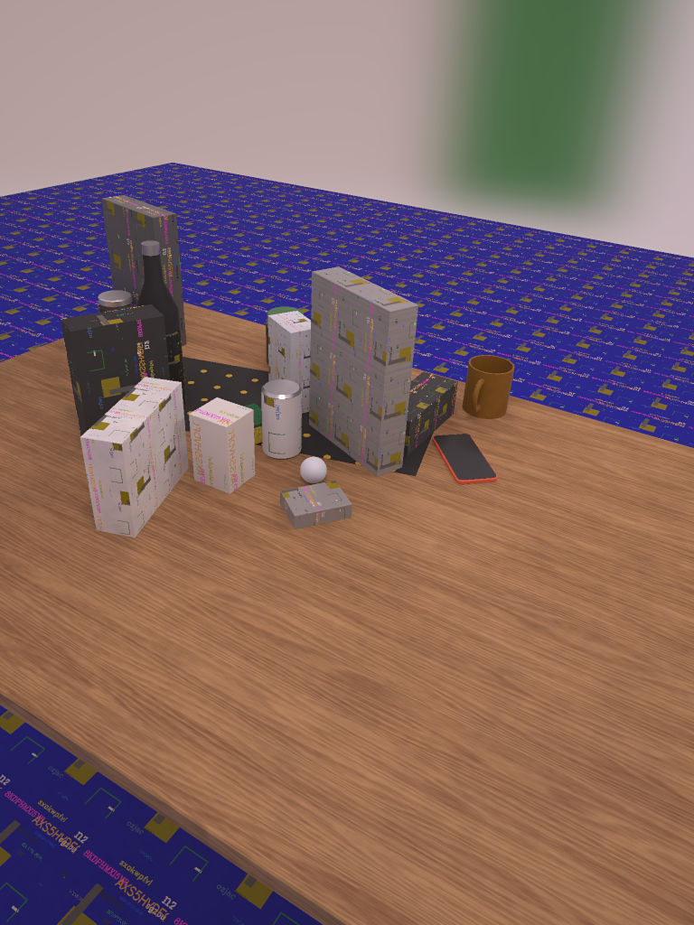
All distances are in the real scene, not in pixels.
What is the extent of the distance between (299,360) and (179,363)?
0.22 metres

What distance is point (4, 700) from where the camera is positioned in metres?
0.81

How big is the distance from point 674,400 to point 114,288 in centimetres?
246.4

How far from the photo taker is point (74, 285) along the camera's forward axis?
4.04m

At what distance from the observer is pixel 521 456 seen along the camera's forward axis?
1282 millimetres

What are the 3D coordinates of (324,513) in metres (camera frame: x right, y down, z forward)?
(-0.033, 0.076, 1.085)

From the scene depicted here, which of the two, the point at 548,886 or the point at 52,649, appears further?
the point at 52,649

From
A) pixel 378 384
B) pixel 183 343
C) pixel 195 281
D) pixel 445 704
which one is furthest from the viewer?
pixel 195 281

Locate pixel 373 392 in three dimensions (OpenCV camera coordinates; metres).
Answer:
(0.042, -0.109, 1.144)

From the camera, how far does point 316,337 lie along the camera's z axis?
123.5cm

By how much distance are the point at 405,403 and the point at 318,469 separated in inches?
6.81

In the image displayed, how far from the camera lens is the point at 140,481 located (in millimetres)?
1035

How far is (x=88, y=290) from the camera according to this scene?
13.086 ft

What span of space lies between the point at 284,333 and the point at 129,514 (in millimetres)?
453

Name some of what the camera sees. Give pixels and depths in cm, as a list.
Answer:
- phone (464, 459): 125.1 cm
- ball (313, 470): 115.6 cm

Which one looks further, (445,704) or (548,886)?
(445,704)

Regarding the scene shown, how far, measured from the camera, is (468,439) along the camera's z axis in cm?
130.8

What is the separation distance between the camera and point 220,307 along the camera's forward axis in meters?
3.86
